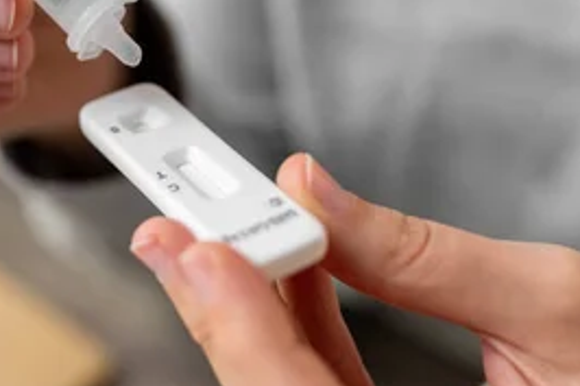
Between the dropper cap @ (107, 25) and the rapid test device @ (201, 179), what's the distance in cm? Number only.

5.0

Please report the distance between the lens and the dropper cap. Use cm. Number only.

41.3

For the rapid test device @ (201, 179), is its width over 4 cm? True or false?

false

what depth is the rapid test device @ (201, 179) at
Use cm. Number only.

38.1

